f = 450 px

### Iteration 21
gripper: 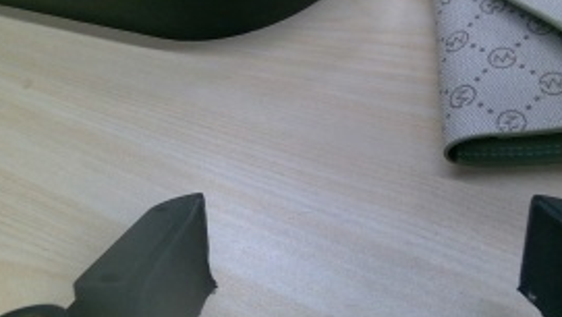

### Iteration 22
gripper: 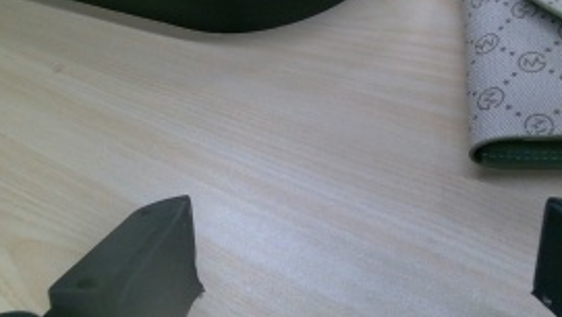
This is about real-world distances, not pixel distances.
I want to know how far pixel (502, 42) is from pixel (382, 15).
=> About 66 mm
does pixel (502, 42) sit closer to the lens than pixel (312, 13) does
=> Yep
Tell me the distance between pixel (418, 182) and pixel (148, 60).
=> About 145 mm
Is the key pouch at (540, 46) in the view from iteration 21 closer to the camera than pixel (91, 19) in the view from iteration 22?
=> Yep
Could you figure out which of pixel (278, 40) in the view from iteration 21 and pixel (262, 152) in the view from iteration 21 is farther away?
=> Pixel (278, 40) in the view from iteration 21
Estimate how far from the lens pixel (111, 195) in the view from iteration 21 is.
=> About 183 mm
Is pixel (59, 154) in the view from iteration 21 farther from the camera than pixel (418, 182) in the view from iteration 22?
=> Yep
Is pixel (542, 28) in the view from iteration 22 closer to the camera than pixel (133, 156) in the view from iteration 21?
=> Yep
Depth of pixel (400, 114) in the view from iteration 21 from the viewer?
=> About 166 mm
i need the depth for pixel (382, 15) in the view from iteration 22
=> About 205 mm
